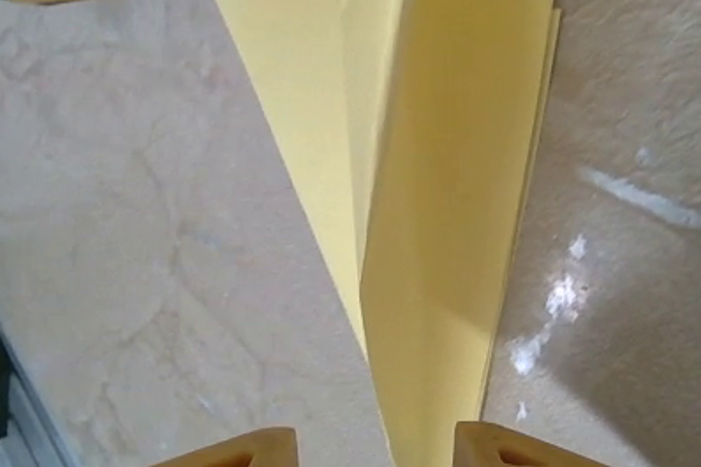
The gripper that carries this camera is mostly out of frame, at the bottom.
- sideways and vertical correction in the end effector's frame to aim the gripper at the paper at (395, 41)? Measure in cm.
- Move 0.2 cm right and 4.6 cm up.
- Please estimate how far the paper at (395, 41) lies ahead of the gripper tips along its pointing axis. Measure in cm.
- Around 4.1 cm to go.
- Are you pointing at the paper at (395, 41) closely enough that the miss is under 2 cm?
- no
